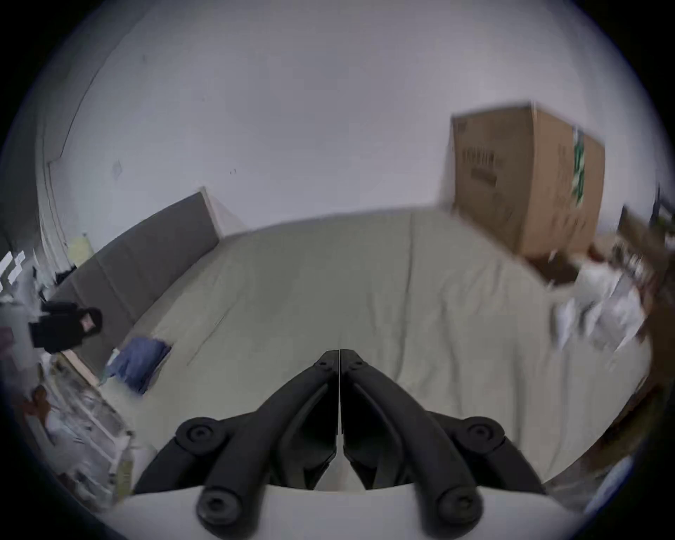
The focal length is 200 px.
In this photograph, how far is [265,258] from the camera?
76.0 cm

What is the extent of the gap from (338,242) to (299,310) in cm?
37.7

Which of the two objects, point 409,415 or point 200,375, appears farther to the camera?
point 200,375

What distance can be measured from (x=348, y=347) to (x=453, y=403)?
20.9 centimetres

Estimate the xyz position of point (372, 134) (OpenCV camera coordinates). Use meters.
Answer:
(0.175, -0.673, 0.831)

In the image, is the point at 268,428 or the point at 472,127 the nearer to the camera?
the point at 268,428

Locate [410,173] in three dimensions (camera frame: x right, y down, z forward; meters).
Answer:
(0.384, -0.505, 0.924)

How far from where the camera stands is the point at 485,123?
46.2cm

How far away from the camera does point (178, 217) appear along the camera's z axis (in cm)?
86.1

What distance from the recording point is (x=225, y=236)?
1.19m

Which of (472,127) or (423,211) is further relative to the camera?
(423,211)

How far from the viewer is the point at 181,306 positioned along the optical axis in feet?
1.85

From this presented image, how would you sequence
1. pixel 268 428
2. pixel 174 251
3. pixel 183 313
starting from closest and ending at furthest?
pixel 268 428
pixel 183 313
pixel 174 251

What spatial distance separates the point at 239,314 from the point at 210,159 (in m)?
1.01

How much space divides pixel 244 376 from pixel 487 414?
42.6cm

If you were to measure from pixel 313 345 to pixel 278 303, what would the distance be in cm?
18.0

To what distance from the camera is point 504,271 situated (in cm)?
44.2

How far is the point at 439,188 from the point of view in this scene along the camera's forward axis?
946 mm

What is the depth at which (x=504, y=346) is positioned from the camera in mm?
272

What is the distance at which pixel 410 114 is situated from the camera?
0.75 m

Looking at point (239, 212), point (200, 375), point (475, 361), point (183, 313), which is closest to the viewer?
point (475, 361)

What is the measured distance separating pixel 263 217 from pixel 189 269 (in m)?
0.52

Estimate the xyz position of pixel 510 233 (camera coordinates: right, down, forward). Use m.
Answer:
(0.573, -0.123, 0.493)
